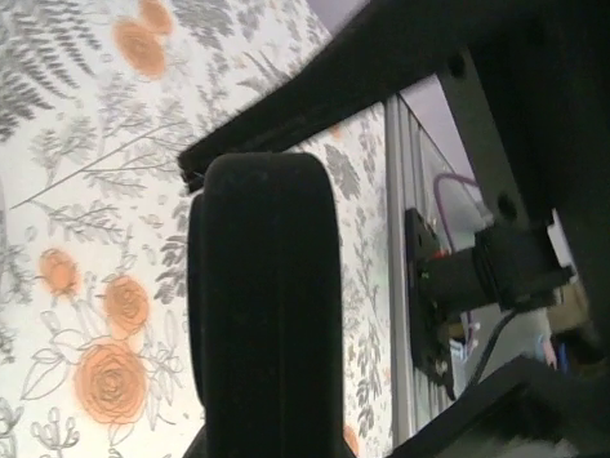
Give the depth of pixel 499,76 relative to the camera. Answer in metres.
Somewhere near 0.137 metres.
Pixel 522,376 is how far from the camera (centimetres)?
Looks like 16.1 centimetres.
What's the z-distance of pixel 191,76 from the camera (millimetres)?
390 millimetres.
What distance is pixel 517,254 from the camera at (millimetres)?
I'd estimate 516 millimetres.
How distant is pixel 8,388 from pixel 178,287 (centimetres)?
Roughly 11.4 centimetres in a straight line.
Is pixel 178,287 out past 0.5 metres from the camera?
No.
